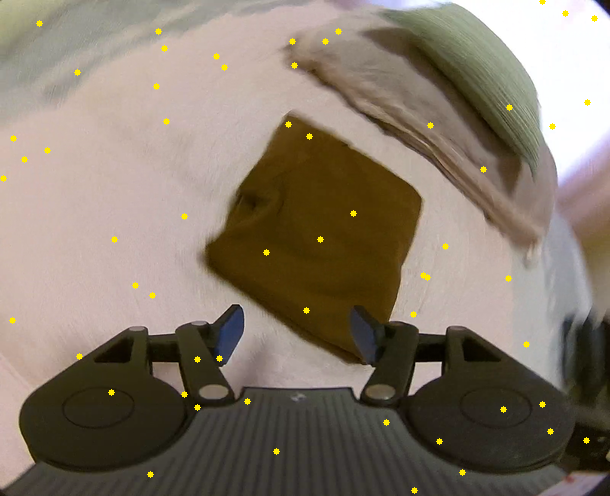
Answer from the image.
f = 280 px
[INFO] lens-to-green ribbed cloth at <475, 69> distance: 39 cm
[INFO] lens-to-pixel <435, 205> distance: 43 cm
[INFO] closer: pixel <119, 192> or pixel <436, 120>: Pixel <119, 192>
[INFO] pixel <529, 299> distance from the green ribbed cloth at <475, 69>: 48 cm
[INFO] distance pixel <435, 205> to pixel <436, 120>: 19 cm
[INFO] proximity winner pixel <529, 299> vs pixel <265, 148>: Pixel <265, 148>
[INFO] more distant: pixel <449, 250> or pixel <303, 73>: Pixel <303, 73>
